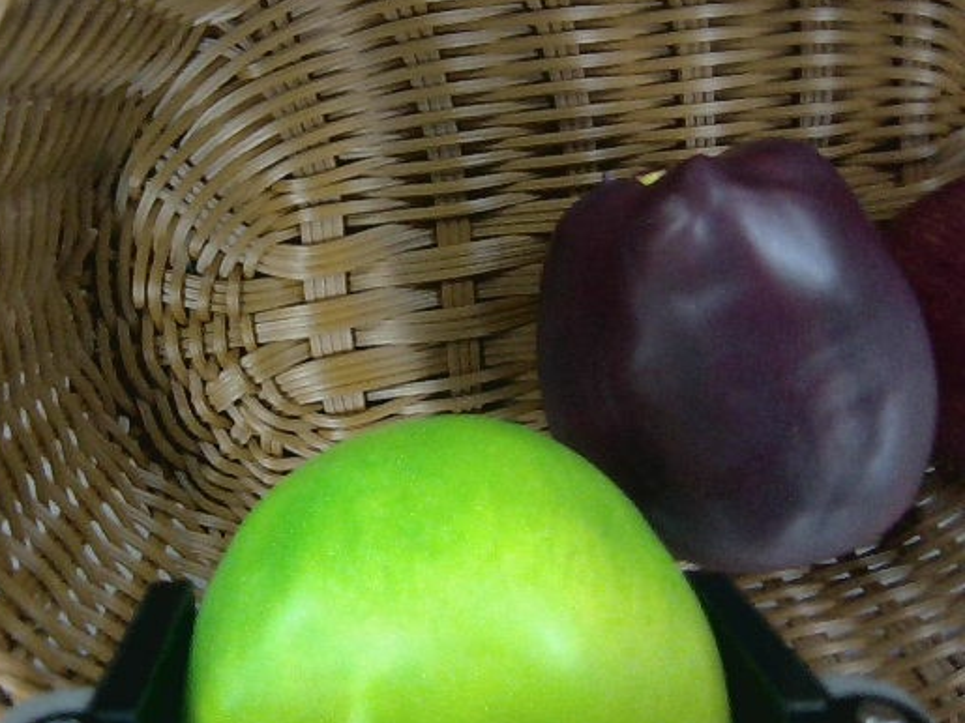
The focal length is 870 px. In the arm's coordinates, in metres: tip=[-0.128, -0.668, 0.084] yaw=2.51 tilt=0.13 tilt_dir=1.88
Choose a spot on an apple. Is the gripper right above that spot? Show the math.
Apple: pixel (446, 579)
Where the gripper would land: (433, 603)
Error right in the picture ≈ -0.004 m
Error up in the picture ≈ 0.024 m
Picture right, in the arm's axes = (cos(yaw), sin(yaw)) = (cos(2.51), sin(2.51)) = (-0.807, 0.590)
Picture up, in the arm's axes = (-sin(yaw), cos(yaw)) = (-0.590, -0.807)
Move = error right · picture right + error up · picture up = -0.004 · (-0.807, 0.590) + 0.024 · (-0.590, -0.807) = (-0.011, -0.022) m
New position = tip + move = (-0.128, -0.668) + (-0.011, -0.022) = (-0.139, -0.690) m
Distance to move = √((-0.011)² + (-0.022)²) = 0.025 m
Lined up (within 0.02 m)? 0.025 ≥ 0.02, so no
